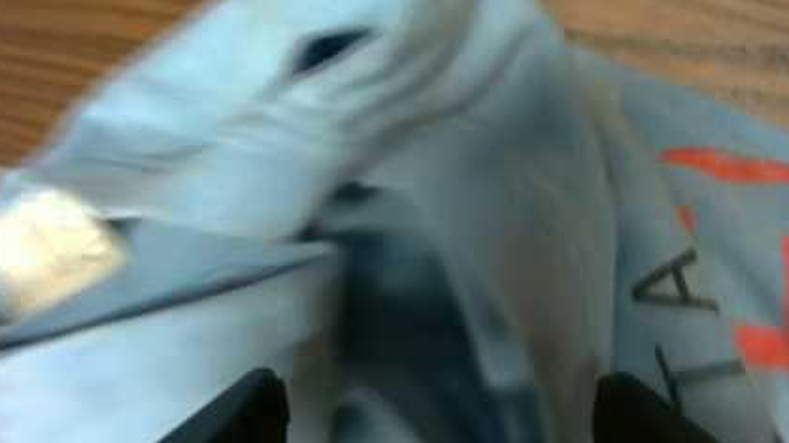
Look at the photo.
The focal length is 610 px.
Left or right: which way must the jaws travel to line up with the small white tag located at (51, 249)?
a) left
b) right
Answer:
a
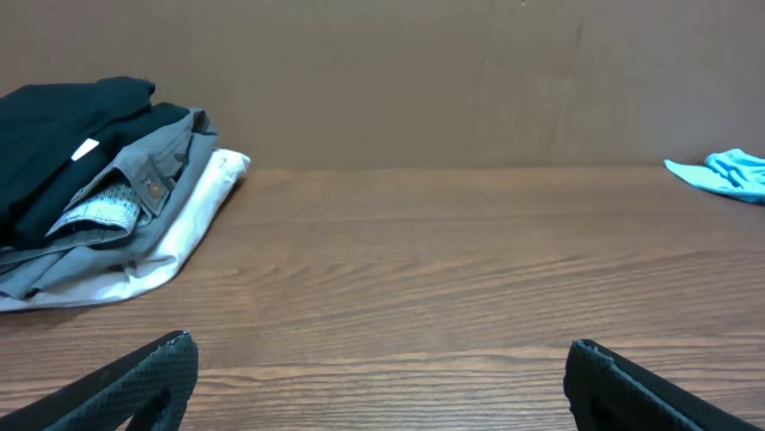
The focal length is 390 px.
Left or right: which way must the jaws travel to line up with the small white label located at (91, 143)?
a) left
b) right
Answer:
a
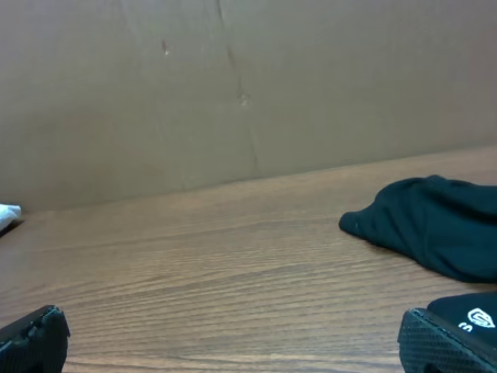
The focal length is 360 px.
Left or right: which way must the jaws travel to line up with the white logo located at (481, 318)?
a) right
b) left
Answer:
a
